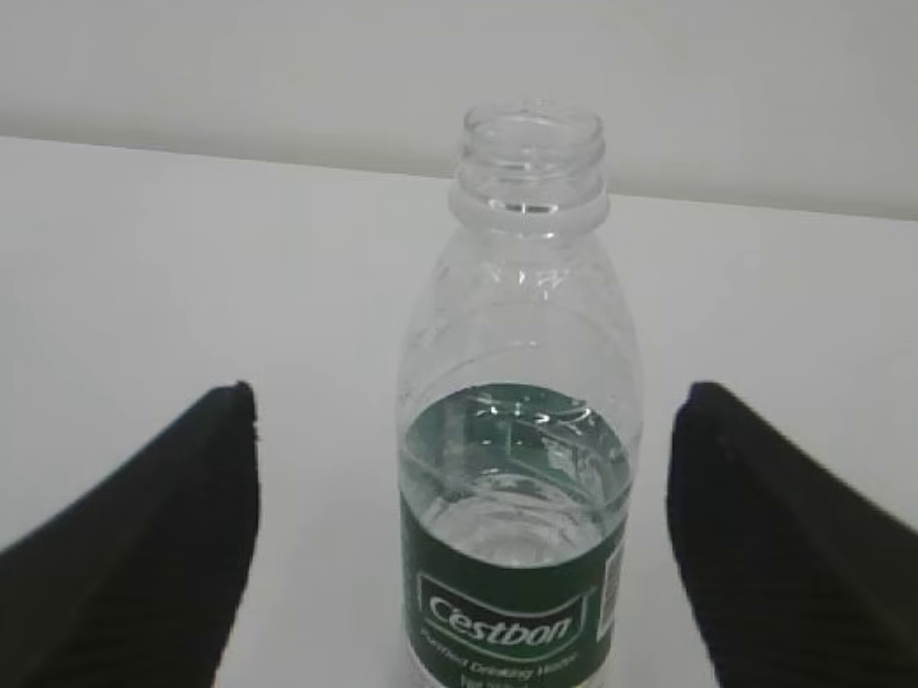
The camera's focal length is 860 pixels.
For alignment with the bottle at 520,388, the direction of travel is right.
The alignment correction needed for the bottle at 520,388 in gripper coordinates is 0.5 inches to the right and 1.2 inches down.
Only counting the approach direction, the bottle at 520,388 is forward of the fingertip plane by 2.0 inches.
